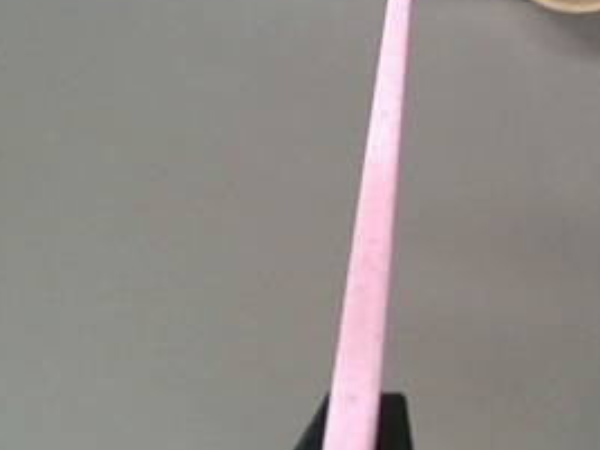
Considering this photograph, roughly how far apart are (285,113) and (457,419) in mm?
223

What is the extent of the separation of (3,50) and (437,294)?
30.5 centimetres

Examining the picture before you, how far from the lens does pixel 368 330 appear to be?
0.151 m

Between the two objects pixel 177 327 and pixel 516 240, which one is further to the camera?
pixel 177 327

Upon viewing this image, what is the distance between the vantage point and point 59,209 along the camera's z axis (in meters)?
0.572

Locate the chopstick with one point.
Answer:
[368,263]

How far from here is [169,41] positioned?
0.528 meters

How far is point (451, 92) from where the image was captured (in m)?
0.503

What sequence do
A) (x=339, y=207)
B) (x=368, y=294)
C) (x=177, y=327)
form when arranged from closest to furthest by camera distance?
(x=368, y=294) < (x=339, y=207) < (x=177, y=327)

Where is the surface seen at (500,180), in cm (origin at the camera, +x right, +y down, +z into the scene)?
(12.0, -2.7, 51.1)

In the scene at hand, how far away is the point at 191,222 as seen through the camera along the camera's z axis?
55.7 cm

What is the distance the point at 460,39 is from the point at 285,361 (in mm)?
232

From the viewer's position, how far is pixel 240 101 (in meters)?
0.529

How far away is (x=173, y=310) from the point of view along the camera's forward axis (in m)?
0.576

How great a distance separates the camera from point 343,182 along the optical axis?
0.531 m

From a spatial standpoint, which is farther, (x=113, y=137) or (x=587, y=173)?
(x=113, y=137)

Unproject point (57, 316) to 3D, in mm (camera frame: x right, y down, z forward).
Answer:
(-153, 57, 593)

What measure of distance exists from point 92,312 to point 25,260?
5.4cm
